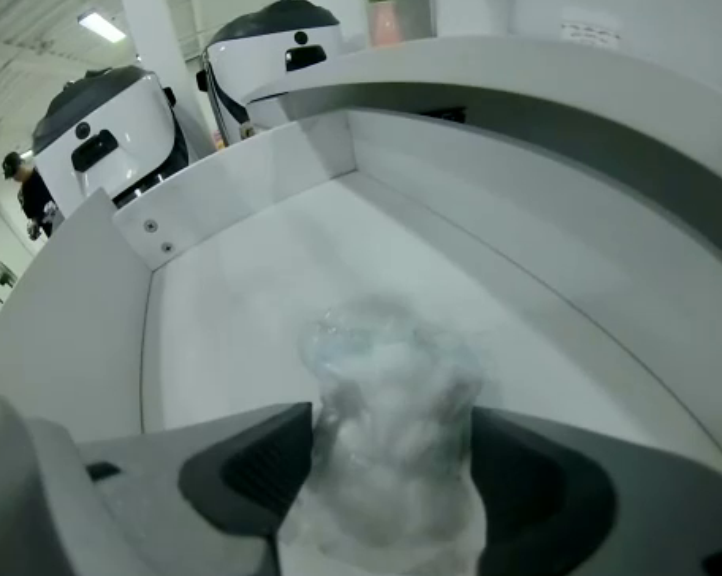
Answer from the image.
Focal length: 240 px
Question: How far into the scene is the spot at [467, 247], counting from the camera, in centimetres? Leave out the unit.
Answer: 16.9

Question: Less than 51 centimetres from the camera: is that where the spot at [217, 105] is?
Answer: Nope

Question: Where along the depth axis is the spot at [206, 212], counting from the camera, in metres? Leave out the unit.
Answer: 0.245

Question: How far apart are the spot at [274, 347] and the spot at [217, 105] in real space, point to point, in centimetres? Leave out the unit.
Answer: 120.6

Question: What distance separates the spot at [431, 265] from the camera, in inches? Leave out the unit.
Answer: 6.5

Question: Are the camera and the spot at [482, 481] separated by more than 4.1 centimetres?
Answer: Yep

